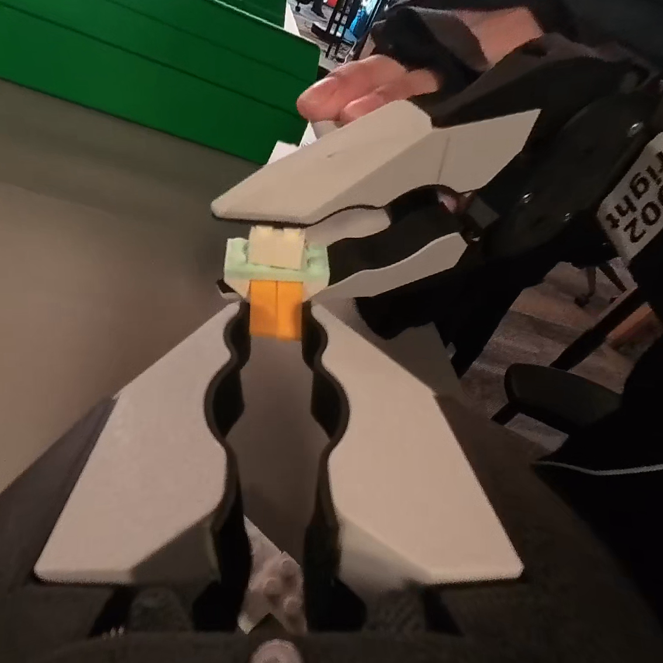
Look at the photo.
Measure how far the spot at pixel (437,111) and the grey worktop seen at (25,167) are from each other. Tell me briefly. approx 254 millimetres
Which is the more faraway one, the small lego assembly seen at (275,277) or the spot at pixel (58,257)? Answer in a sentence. It would be the spot at pixel (58,257).
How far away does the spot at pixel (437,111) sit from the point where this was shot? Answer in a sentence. The spot at pixel (437,111) sits about 136 millimetres away.
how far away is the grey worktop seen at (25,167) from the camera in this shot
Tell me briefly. Approximately 268 millimetres.
